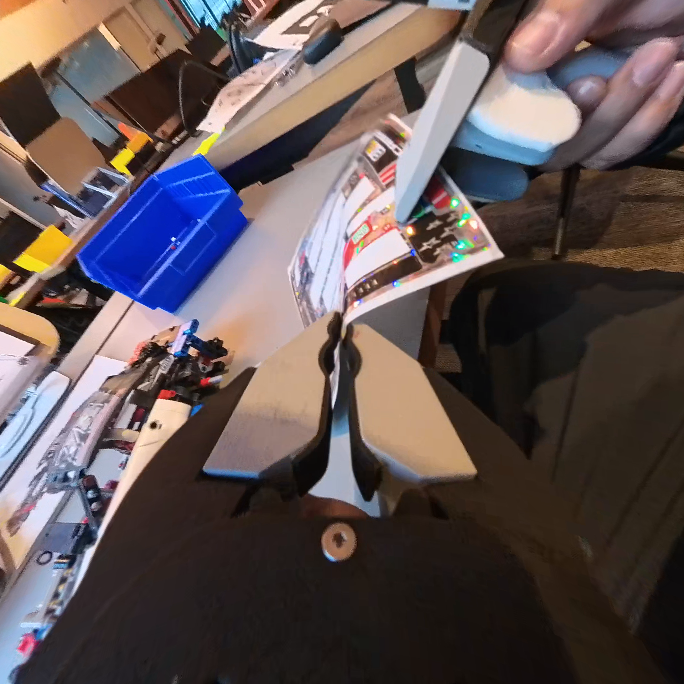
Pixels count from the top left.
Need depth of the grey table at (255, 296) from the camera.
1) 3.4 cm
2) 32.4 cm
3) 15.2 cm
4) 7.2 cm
2

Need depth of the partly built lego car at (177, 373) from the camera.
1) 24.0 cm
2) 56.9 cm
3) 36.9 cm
1

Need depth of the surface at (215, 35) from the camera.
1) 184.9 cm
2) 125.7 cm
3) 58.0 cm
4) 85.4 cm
1

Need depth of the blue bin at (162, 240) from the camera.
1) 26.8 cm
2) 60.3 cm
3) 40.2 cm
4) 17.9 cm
2

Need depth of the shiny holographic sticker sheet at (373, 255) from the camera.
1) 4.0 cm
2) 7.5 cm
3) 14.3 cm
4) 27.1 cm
3

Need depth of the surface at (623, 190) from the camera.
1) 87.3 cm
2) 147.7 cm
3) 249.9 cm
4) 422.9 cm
1

